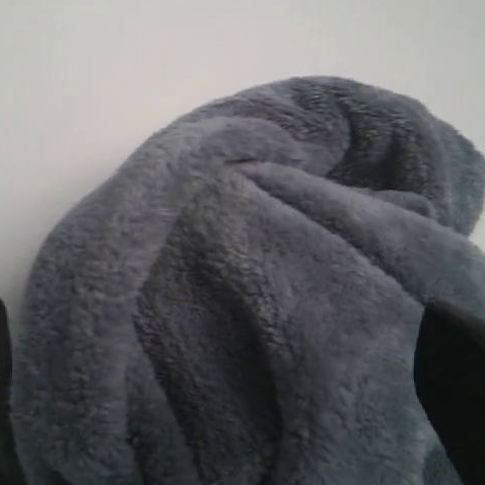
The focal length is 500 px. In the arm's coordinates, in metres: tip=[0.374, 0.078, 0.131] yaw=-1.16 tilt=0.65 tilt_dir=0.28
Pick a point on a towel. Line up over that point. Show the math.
Towel: at (224, 302)
Where the gripper would land: (193, 364)
Error right in the picture ≈ 0.010 m
Error up in the picture ≈ 0.020 m
Picture right, in the arm's axes = (cos(yaw), sin(yaw)) = (cos(-1.16), sin(-1.16)) = (0.399, -0.917)
Picture up, in the arm's axes = (-sin(yaw), cos(yaw)) = (0.917, 0.399)
Move = error right × picture right + error up × picture up = 0.010 × (0.399, -0.917) + 0.020 × (0.917, 0.399) = (0.022, -0.001) m
New position = tip + move = (0.374, 0.078) + (0.022, -0.001) = (0.396, 0.077) m
Length of the move = √(0.022² + (-0.001)²) = 0.022 m
Lined up to begin with (within 0.02 m)? 0.022 ≥ 0.02, so no
